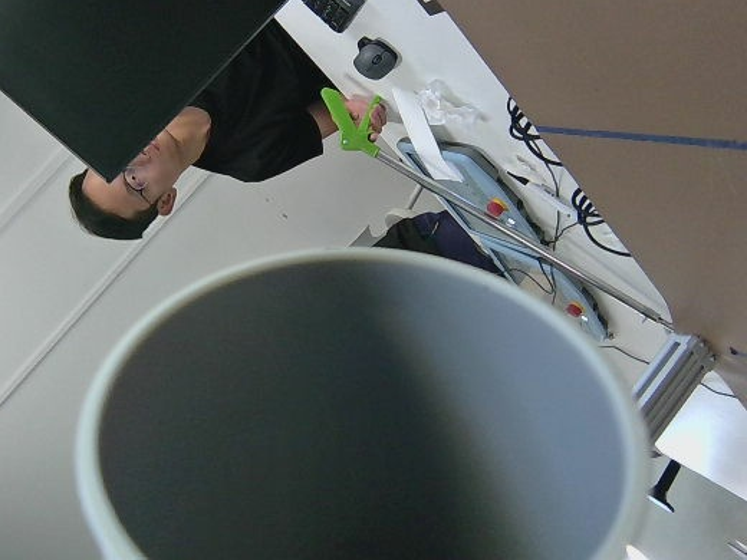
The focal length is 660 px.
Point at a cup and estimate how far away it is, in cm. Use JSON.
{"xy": [349, 402], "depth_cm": 14.1}
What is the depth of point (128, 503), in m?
0.10
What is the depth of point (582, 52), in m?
0.57
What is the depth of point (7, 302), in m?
2.34
